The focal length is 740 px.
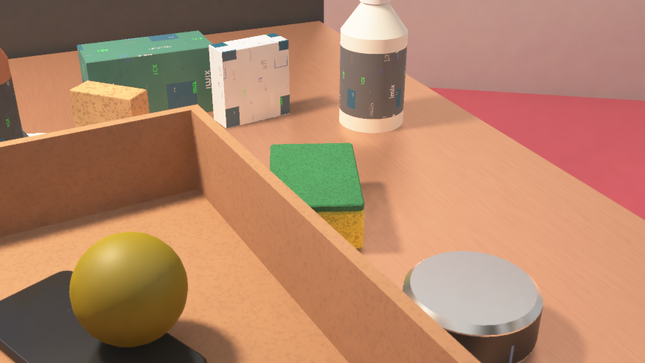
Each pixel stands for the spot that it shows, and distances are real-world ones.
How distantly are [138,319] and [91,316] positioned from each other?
26mm

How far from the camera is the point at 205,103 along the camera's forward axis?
0.784 m

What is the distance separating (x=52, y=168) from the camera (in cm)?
56.1

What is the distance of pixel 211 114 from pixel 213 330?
361 mm

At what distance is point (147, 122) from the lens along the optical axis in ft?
1.913

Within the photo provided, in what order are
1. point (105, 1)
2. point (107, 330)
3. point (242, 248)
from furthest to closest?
point (105, 1) → point (242, 248) → point (107, 330)

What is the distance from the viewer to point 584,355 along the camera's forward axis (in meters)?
0.453

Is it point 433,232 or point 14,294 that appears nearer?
point 14,294

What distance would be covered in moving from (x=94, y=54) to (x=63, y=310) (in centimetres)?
34.2

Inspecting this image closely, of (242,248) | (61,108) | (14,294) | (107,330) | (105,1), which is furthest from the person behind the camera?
(105,1)

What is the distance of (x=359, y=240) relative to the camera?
1.808 feet

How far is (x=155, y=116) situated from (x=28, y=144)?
9.7 cm

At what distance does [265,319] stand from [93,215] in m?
0.195

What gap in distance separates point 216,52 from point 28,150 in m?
0.234

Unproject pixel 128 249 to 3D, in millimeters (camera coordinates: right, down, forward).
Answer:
(-108, 38, 414)

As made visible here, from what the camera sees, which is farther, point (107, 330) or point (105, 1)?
point (105, 1)

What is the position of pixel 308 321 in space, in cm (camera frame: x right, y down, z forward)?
(-0.9, 8.9, 47.5)

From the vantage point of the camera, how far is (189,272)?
522 mm

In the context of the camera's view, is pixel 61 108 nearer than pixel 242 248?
No

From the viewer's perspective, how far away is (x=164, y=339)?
17.59 inches

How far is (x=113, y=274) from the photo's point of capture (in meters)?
0.404

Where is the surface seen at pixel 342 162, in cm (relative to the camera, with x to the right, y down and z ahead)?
(1.6, -1.5, 59.6)

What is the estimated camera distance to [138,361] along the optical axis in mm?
429
